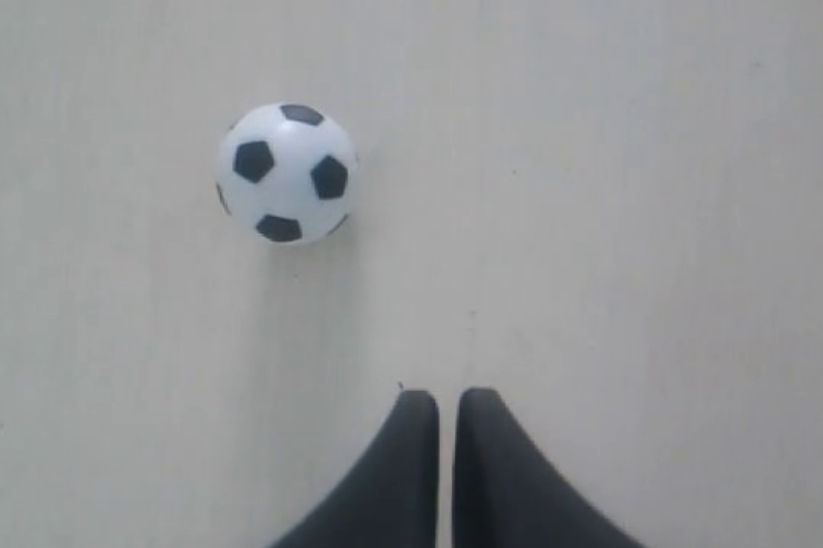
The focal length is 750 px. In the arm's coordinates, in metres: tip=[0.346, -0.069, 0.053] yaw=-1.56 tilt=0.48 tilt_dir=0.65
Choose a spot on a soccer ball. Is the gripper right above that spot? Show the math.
Soccer ball: pixel (284, 173)
Spot straight below the gripper: (537, 414)
Error right in the image ≈ -0.051 m
Error up in the image ≈ 0.057 m
Image right, in the arm's axes = (cos(yaw), sin(yaw)) = (cos(-1.56), sin(-1.56)) = (0.011, -1.000)
Image up, in the arm's axes = (-sin(yaw), cos(yaw)) = (1.000, 0.011)
Move = error right · image right + error up · image up = -0.051 · (0.011, -1.000) + 0.057 · (1.000, 0.011) = (0.056, 0.052) m
Target = tip + move = (0.346, -0.069) + (0.056, 0.052) = (0.402, -0.017) m
Distance to move = √(0.056² + 0.052²) = 0.076 m
Lined up (within 0.02 m)? 0.076 ≥ 0.02, so no
